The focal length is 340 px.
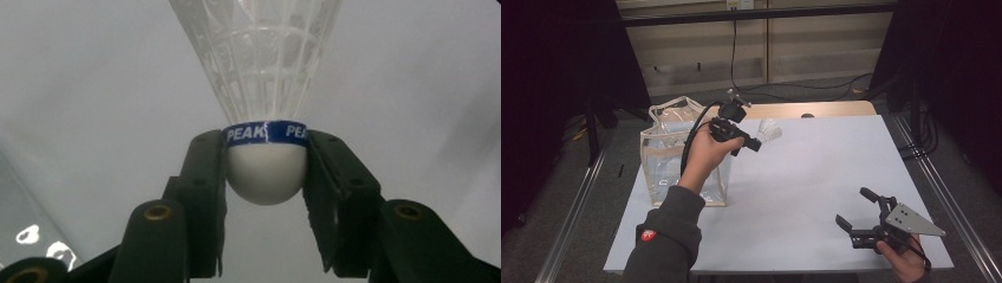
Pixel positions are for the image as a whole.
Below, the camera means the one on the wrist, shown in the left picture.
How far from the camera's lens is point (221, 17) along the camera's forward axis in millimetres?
92

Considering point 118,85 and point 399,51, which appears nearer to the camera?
point 118,85

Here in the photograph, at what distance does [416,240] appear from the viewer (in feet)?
0.210

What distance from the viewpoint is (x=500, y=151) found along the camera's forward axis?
0.359 metres

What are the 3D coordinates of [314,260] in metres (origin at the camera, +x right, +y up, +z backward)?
(0.052, -0.097, -0.276)

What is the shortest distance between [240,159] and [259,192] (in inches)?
0.42

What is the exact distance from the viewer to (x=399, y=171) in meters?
0.321

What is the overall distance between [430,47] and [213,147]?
1.196 feet

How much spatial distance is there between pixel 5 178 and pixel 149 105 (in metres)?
0.116

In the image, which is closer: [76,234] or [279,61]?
[279,61]

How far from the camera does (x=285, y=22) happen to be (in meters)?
0.091

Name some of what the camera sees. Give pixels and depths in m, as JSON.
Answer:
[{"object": "white feather shuttlecock", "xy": [260, 45], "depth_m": 0.092}]

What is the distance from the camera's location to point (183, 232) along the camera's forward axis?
64mm

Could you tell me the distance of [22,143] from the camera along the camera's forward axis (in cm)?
23.9

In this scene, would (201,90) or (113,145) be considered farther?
(201,90)

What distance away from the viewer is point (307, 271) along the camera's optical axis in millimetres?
272

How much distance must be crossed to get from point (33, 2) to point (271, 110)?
0.278m

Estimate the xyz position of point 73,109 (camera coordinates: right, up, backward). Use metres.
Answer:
(-0.140, 0.026, -0.256)
